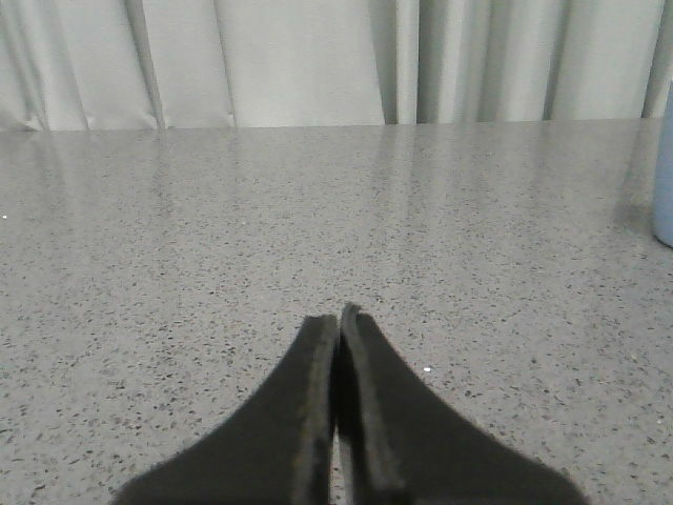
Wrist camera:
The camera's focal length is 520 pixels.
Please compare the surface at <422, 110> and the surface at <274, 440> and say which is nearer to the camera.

the surface at <274, 440>

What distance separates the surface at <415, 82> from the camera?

646 mm

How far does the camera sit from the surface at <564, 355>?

243 mm

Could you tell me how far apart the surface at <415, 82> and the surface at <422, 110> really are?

43 mm

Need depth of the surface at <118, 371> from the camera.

233 mm

